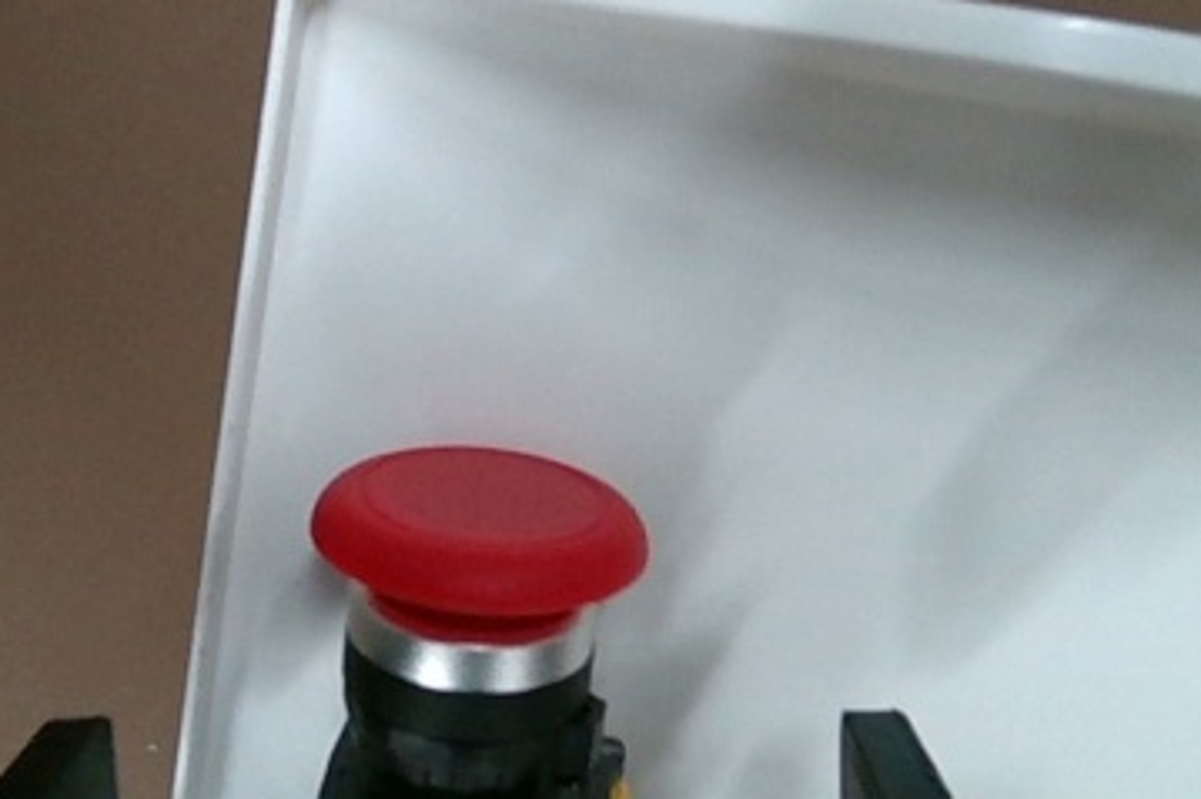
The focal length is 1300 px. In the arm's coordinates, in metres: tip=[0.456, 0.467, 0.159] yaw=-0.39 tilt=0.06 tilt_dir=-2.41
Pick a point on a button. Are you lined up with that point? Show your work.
Button: at (473, 707)
Going straight down, the gripper lands at: (477, 743)
Error right in the image ≈ 0.002 m
Error up in the image ≈ 0.016 m
Image right, in the arm's axes = (cos(yaw), sin(yaw)) = (cos(-0.39), sin(-0.39)) = (0.925, -0.380)
Image up, in the arm's axes = (-sin(yaw), cos(yaw)) = (0.380, 0.925)
Move = error right × image right + error up × image up = 0.002 × (0.925, -0.380) + 0.016 × (0.380, 0.925) = (0.008, 0.014) m
Goal = tip + move = (0.456, 0.467) + (0.008, 0.014) = (0.464, 0.481) m
Length of the move = √(0.008² + 0.014²) = 0.016 m
Lined up (within 0.02 m)? 0.016 < 0.02, so yes
